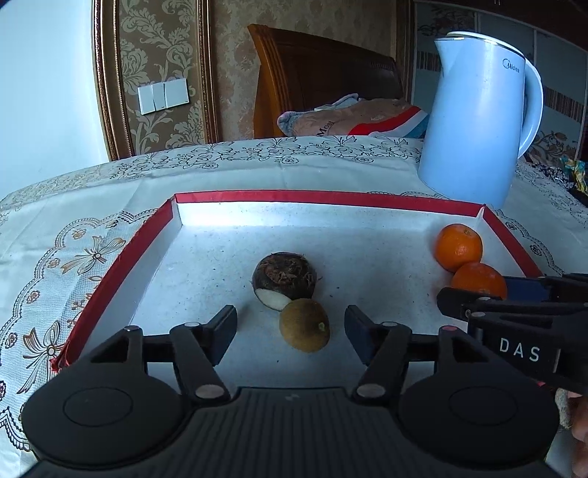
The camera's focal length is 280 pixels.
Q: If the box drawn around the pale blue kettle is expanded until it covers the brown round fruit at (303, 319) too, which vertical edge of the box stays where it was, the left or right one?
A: Right
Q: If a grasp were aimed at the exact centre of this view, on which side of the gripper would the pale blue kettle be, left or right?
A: Right
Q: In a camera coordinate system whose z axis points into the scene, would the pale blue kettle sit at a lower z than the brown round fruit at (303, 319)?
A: No
